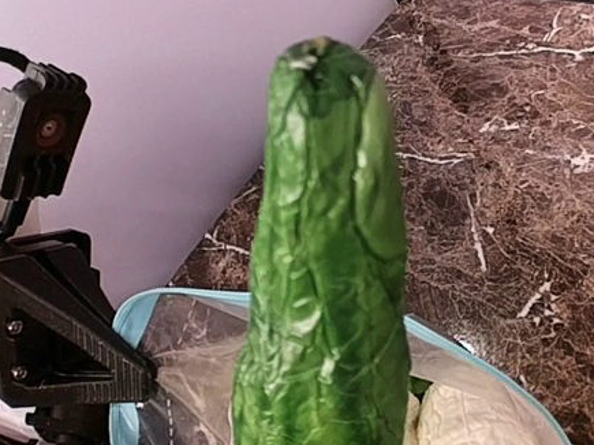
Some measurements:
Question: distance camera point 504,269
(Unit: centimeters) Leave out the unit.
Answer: 36.9

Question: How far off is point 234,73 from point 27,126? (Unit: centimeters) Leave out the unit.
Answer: 50.3

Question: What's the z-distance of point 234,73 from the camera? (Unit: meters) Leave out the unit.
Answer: 0.629

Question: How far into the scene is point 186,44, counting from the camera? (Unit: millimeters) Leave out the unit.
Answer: 579

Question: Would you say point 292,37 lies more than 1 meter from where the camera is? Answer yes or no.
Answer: no

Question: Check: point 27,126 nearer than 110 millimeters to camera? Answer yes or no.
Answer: no

